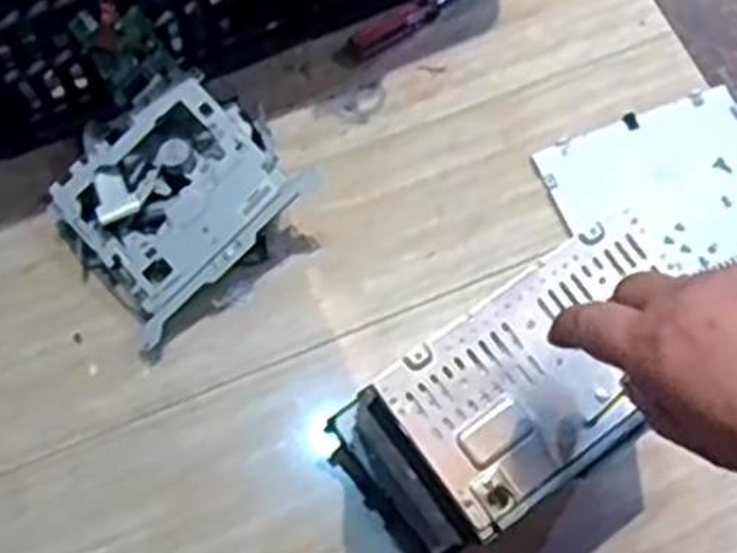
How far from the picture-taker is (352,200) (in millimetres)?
803

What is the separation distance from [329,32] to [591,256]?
0.401m

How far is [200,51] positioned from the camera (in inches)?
32.46

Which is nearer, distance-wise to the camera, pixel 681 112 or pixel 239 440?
pixel 239 440

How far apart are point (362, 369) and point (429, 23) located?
1.017 ft

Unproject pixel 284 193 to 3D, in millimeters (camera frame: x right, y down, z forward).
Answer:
(-61, -61, 736)

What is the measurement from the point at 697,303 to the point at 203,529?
43.4 cm

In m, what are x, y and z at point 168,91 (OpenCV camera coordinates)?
(-0.148, -0.136, 0.752)

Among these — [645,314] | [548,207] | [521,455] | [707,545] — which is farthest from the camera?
[548,207]

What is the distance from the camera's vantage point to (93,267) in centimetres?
76.9

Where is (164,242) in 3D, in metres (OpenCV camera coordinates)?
(-0.150, -0.025, 0.747)

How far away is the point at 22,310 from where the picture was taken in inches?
30.35

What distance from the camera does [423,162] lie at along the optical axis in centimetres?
81.4

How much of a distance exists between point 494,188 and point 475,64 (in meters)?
0.119

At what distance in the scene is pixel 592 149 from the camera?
0.808m

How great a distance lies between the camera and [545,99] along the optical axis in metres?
0.831

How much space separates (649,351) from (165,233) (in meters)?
0.453

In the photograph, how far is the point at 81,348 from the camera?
0.757 meters

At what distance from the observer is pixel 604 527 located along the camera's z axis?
2.249 feet

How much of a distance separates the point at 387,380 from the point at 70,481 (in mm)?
305

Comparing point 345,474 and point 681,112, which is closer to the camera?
point 345,474

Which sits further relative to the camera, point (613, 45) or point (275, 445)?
point (613, 45)

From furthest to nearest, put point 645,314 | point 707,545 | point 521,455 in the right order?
point 707,545 > point 521,455 > point 645,314
